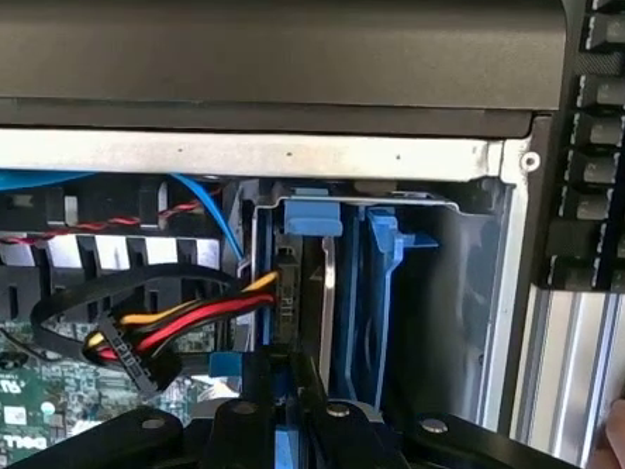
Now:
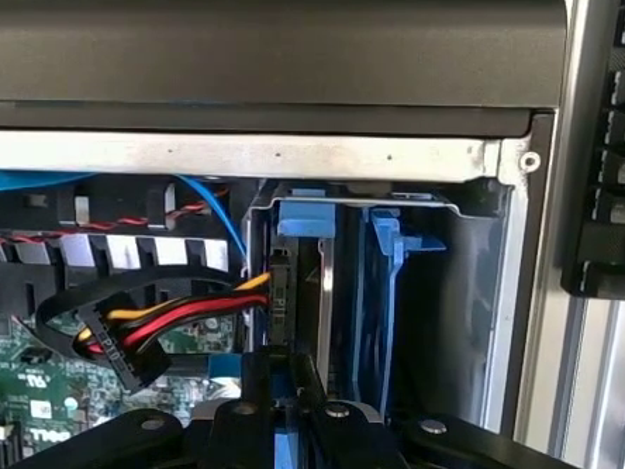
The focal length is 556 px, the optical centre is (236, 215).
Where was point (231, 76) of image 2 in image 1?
[244, 76]
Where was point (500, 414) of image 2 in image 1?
[498, 410]
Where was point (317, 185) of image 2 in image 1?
[318, 184]
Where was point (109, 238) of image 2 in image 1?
[97, 239]
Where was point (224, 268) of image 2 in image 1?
[215, 266]
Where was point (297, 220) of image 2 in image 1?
[305, 219]
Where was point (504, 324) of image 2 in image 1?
[503, 317]
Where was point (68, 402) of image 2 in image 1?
[44, 406]
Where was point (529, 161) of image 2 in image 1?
[530, 161]
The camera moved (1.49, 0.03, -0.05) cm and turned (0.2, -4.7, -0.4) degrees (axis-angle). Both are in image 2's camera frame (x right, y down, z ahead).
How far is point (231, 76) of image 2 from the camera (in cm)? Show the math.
Same point in image 1: (244, 76)
Lens distortion: small
With the camera's turn undone = (244, 76) rotated by (-0.2, 4.7, 0.4) degrees = (291, 78)
Shift in x = 291 - 231 = 60 px
Pixels from centre = 291 - 236 = 55 px
Depth = (focal length · move right - pixels from centre · move ahead) / shift = (556 · 1.49 - 55 · (-0.05)) / 60 = (828.44 - (-2.75)) / 60 = 831.19 / 60 = 13.9 cm
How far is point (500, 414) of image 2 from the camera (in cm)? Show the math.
Same point in image 1: (498, 410)
Lens distortion: small
With the camera's turn undone = (498, 410) rotated by (-0.2, 4.7, 0.4) degrees = (555, 423)
Shift in x = 555 - 500 = 55 px
Pixels from centre = 555 - 236 = 319 px
Depth = (focal length · move right - pixels from centre · move ahead) / shift = (556 · 1.49 - 319 · (-0.05)) / 55 = (828.44 - (-15.95)) / 55 = 844.39 / 55 = 15.4 cm
